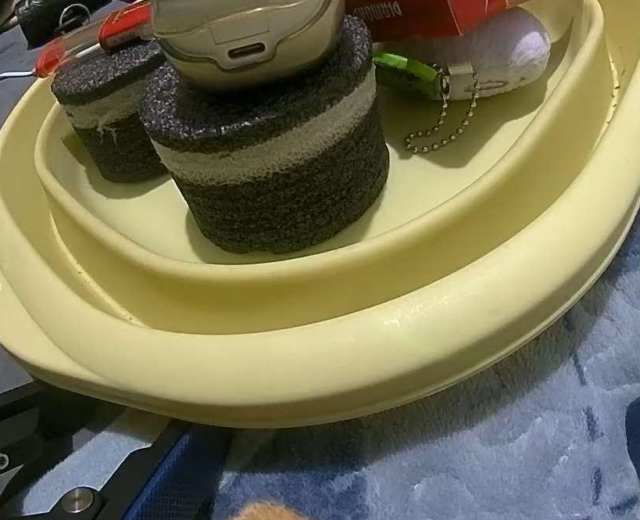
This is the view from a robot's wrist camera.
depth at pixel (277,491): 110 mm
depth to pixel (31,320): 105 mm
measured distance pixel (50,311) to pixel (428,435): 94 mm
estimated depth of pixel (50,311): 102 mm
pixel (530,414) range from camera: 103 mm
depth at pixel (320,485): 108 mm
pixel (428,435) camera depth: 109 mm
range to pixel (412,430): 110 mm
